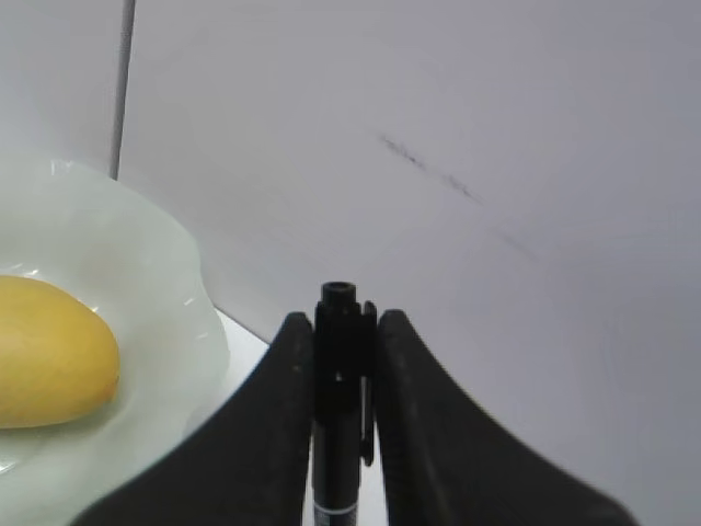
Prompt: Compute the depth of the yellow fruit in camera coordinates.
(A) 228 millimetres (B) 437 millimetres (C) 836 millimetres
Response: A

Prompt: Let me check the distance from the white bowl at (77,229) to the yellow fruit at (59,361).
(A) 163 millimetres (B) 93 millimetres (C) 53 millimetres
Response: B

